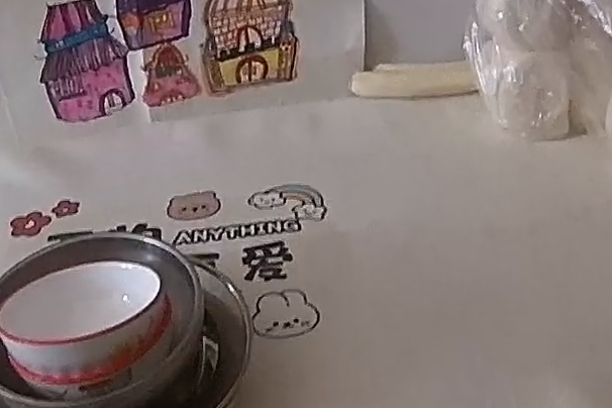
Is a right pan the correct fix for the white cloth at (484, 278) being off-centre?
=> Yes.
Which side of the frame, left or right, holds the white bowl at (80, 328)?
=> Left.
